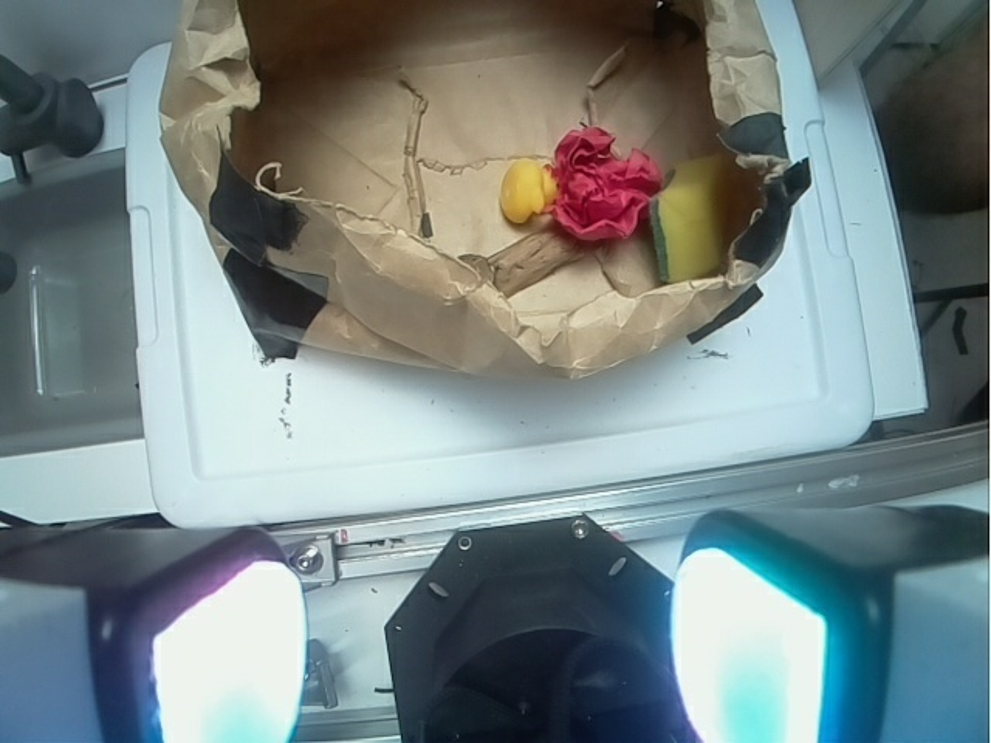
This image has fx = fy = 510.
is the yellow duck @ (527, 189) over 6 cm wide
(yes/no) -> no
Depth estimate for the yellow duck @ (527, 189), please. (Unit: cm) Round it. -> The yellow duck @ (527, 189) sits about 27 cm away.
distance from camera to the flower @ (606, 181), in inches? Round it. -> Roughly 10 in.
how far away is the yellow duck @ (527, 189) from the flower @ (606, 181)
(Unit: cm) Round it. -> I get 4 cm.
